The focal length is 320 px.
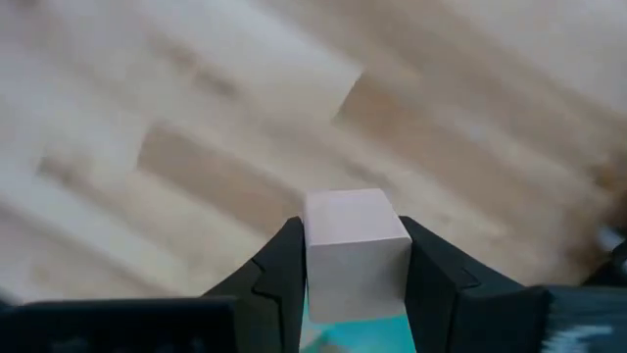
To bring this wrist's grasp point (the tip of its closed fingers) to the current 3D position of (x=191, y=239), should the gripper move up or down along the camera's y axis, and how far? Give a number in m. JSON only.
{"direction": "down", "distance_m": 0.027}

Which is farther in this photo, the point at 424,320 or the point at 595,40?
the point at 595,40

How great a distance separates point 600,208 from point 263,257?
0.740 ft

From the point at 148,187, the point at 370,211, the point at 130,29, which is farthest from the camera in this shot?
the point at 148,187

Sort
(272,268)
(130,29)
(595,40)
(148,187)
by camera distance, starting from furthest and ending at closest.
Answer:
(148,187), (130,29), (595,40), (272,268)

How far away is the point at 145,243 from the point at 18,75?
5.46 inches

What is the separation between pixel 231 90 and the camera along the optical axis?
0.641ft

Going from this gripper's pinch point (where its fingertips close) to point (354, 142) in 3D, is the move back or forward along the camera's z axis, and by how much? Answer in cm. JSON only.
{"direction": "forward", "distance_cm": 9.0}

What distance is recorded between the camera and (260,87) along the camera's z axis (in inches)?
7.61

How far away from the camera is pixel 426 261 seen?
0.244 feet

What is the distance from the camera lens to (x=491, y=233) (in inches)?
8.29

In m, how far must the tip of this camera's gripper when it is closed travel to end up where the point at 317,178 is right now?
0.103

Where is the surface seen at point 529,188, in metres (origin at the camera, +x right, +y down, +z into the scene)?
(0.132, 0.007, 0.198)

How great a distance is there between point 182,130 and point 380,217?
6.40 inches

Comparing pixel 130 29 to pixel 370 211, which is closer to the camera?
pixel 370 211

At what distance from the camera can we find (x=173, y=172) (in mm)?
218

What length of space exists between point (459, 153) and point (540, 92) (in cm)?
5.4

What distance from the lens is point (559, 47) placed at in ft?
0.556

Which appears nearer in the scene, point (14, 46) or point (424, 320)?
point (424, 320)

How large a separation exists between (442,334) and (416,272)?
1.6 centimetres

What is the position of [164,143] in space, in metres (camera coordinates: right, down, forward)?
(-0.104, -0.023, 0.212)

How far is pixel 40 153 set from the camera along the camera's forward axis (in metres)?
0.224

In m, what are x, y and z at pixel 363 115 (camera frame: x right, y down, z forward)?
(0.027, -0.038, 0.193)

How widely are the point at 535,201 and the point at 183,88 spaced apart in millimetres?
233

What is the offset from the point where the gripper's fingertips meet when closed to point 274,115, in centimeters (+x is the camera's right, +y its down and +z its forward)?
(-3.8, -5.8, 8.9)

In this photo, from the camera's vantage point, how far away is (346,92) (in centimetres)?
18.9

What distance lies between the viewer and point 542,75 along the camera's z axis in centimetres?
17.5
